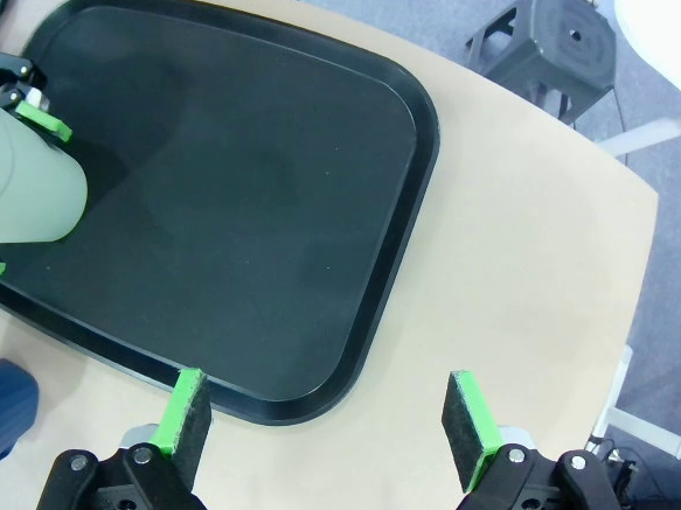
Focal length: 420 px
Measured in 3D, the distance from the tumbler located at (12, 175) to the spot at pixel (571, 91) is 110.2 cm.
Measured in 3D, the distance from the spot at pixel (129, 305) to the spot at pixel (602, 183) is 39.0 cm.
Measured in 3D, the distance from the spot at pixel (236, 198) to the spot at pixel (607, 460) is 161.8 cm.
Measured in 3D, the distance from the spot at pixel (47, 252) to the spot at pixel (643, 434) is 147.5 cm.
